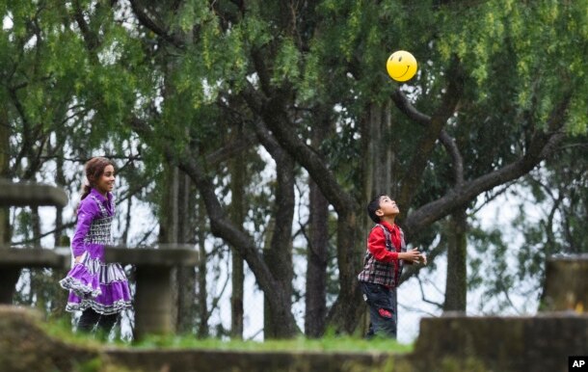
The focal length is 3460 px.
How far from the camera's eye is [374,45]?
39812mm

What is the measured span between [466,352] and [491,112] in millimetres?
37532

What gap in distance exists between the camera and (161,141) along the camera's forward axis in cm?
4459

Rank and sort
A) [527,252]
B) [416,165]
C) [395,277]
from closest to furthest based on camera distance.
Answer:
[395,277]
[416,165]
[527,252]

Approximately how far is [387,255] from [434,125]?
17.1m

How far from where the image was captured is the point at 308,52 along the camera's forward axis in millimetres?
41062

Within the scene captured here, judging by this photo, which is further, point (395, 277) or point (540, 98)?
point (540, 98)

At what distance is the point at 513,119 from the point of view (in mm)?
55687

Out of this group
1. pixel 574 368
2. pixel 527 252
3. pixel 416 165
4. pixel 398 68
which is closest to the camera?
pixel 574 368

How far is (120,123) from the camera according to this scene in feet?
139

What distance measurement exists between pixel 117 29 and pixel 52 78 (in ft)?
4.64

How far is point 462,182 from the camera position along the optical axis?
47281mm

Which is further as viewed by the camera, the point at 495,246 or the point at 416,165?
the point at 495,246

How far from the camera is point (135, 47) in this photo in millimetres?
41500

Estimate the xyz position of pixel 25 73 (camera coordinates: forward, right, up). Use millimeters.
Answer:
(42437, -3288, 1376)

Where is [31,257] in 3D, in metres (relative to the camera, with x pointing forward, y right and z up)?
(16.42, -1.25, -0.34)

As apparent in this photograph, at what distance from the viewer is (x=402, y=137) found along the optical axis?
50875 mm

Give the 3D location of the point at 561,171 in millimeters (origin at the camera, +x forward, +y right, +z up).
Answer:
(68937, 5323, 297)

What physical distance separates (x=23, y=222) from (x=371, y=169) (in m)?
21.2

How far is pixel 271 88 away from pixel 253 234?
32021 mm

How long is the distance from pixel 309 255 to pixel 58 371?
55.0m

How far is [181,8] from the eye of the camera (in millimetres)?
38312

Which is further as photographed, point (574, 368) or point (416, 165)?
point (416, 165)
